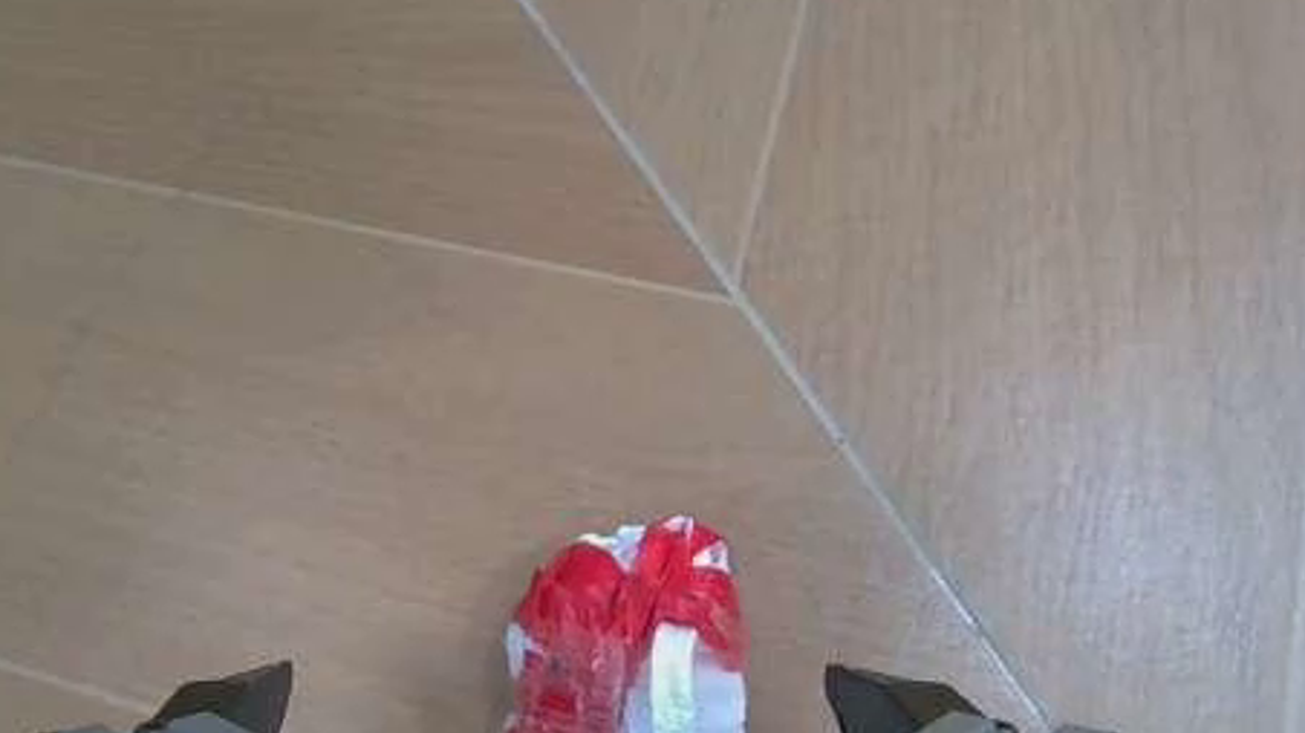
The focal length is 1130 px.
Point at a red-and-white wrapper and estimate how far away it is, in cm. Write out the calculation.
Position in the image: (625, 642)
Endpoints: (509, 650), (740, 650)
Size in the image = 740 - 509 = 231 px
Actual size ≈ 4.9 cm
Depth = focal length × actual size / size in the image = 1130 × 4.9 / 231 = 24.0 cm
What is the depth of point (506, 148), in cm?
31.7
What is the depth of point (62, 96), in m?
0.346
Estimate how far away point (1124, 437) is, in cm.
26.7
